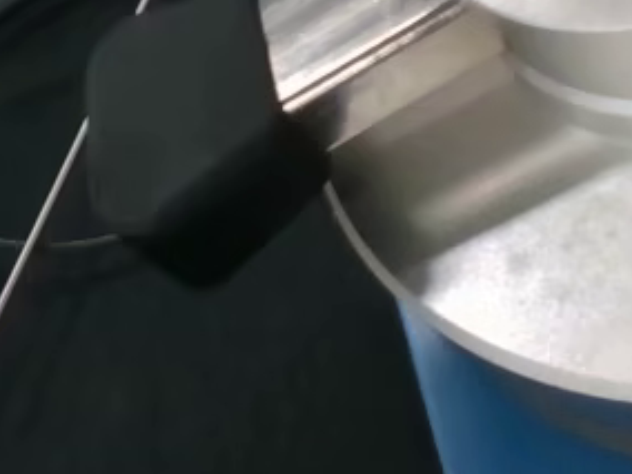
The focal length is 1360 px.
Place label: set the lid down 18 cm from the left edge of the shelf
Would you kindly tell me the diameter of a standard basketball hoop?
A standard basketball hoop has an inner diameter of 18 inches, or about 46 cm.
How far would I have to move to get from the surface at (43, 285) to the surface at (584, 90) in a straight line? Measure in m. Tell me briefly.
Straight line: 0.219 meters.
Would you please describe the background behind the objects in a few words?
A plain, dark background
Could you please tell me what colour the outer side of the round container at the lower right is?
The outer side of the container is blue.
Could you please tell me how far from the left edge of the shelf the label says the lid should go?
The label says the lid should go 18 cm from the left edge of the shelf.
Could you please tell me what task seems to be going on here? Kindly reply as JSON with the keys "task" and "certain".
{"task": "possibly reaching toward or handling a round metal container", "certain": false}
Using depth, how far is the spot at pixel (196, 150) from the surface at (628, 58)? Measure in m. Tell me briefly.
Straight line: 0.060 meters.
